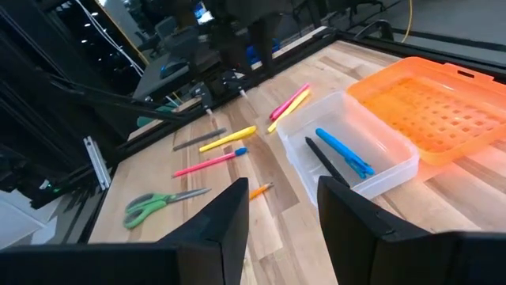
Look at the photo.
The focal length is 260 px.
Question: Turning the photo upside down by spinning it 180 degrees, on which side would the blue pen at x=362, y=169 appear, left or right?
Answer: Left.

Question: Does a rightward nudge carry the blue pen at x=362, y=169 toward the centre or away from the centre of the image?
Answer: Away from the centre.

